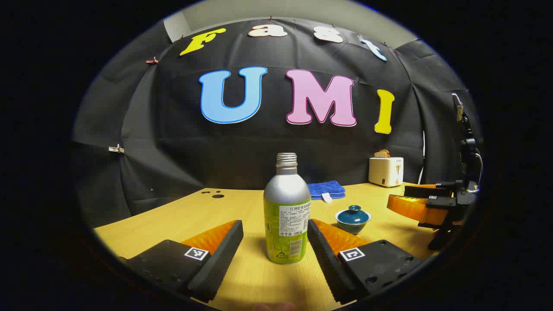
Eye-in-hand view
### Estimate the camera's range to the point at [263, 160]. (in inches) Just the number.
23.9

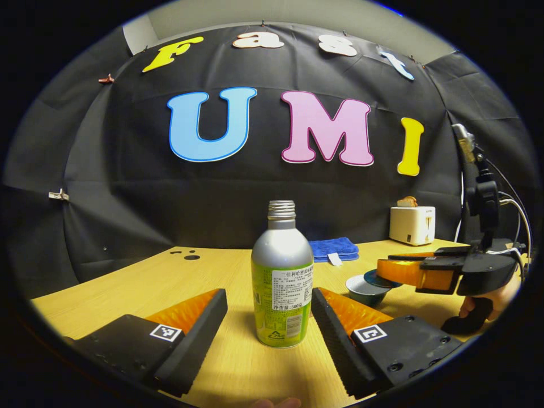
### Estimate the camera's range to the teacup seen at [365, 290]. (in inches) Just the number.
8.8

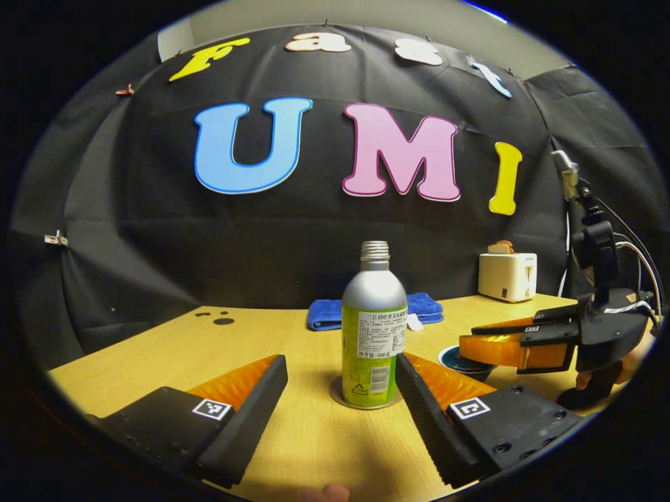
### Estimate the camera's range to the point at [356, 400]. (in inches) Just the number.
7.4

